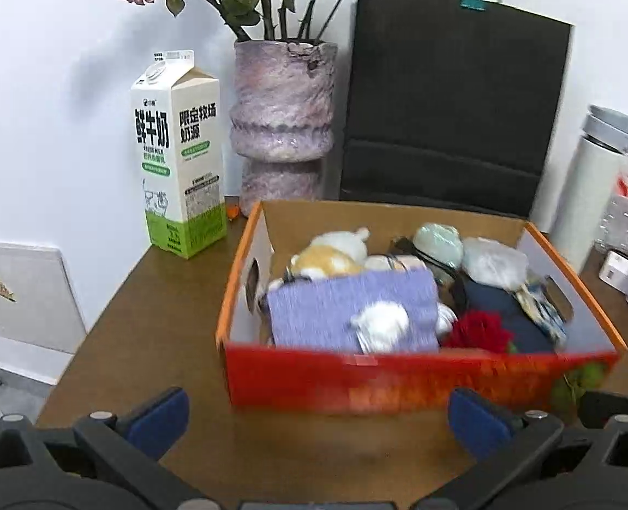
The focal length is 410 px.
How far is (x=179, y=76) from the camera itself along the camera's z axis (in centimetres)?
36.5

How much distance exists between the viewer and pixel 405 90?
0.437 metres

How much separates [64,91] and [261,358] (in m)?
0.626

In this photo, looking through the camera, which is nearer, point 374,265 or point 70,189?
point 374,265

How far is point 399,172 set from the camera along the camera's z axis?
486 millimetres

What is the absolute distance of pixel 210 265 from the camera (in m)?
0.455

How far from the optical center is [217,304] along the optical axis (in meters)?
0.398

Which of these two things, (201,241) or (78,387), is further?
(201,241)

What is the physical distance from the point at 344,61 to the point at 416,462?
0.487m

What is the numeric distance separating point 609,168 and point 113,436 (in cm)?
54.1

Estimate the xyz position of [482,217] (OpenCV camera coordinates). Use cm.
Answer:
(19.7, -4.7, 45.2)

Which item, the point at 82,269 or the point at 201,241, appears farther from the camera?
the point at 82,269

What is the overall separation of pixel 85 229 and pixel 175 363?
0.539 meters

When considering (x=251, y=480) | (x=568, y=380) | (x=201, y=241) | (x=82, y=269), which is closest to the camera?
(x=251, y=480)

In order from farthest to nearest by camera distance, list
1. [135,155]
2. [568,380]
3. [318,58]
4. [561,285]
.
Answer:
1. [135,155]
2. [318,58]
3. [561,285]
4. [568,380]

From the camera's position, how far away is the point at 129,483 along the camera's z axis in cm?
6.1

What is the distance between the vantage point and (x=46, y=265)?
0.775 meters

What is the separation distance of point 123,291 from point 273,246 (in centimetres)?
17.9

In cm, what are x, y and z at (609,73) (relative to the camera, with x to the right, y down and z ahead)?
(44.6, -29.1, 45.7)

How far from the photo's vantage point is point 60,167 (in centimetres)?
65.4

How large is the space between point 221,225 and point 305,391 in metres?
0.281

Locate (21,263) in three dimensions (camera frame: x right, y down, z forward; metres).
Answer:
(-0.687, 0.003, 0.780)

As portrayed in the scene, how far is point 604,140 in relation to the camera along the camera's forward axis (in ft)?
1.265
